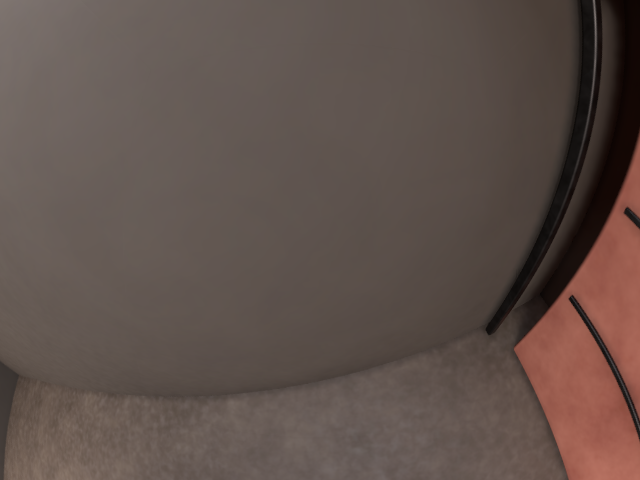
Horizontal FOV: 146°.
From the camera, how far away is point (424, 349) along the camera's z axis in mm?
1120

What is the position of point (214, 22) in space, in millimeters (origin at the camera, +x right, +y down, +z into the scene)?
(-145, -299, 231)

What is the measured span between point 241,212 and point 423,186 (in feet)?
1.19

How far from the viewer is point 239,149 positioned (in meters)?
0.37

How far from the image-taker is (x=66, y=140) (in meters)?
0.26

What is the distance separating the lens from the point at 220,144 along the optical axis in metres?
0.36

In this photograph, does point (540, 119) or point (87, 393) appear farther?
point (87, 393)

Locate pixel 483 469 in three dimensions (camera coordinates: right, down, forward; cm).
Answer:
(71.9, 100.9, 59.7)

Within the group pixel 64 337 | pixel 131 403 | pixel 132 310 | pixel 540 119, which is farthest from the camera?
pixel 131 403

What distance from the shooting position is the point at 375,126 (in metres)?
0.38

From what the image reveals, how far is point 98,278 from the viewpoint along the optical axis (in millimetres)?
475

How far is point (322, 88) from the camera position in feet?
1.08

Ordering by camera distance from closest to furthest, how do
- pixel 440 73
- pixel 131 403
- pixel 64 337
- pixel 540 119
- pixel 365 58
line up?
pixel 365 58, pixel 440 73, pixel 540 119, pixel 64 337, pixel 131 403

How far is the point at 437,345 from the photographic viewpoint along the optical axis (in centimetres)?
112.9

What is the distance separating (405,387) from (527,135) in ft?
3.71

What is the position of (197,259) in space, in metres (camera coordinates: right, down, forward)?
(-0.264, 0.042, 0.497)

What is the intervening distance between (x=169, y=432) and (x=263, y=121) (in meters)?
1.62

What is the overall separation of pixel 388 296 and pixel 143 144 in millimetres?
706

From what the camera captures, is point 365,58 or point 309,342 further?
point 309,342

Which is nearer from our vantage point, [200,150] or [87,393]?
[200,150]

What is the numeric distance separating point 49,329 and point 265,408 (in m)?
1.13

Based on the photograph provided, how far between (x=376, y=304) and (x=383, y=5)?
0.72 metres

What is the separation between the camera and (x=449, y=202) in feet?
1.69
